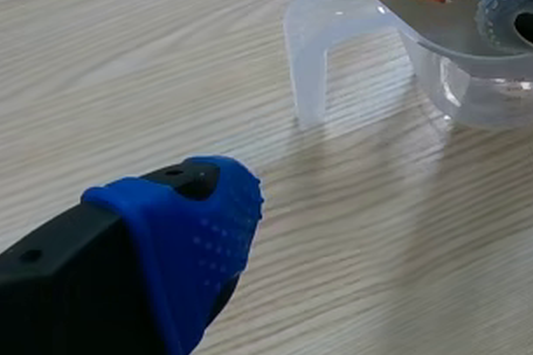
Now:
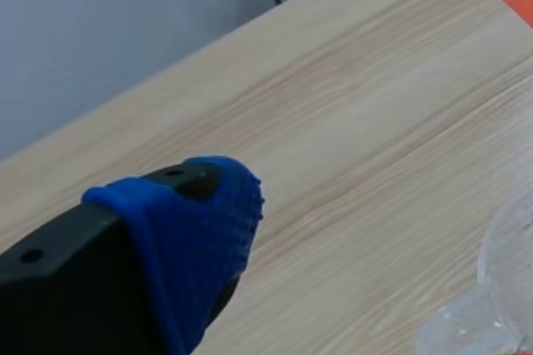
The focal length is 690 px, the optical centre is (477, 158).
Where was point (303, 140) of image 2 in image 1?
out of view
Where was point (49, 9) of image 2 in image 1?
out of view
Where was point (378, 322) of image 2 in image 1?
[241, 19]
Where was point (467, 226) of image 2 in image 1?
out of view
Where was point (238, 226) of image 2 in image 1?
on the gripper
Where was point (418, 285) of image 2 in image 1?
out of view
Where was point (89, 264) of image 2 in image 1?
on the gripper
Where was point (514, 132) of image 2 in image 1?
out of view
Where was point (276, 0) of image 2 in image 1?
out of view
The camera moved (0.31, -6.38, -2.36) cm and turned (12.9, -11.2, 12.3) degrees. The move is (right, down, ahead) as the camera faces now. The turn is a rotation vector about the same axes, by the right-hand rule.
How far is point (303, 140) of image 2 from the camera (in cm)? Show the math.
In image 1: out of view, so can't triangulate
Depth: about 48.3 cm
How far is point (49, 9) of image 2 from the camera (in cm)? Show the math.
In image 1: out of view, so can't triangulate
Depth: about 82.7 cm
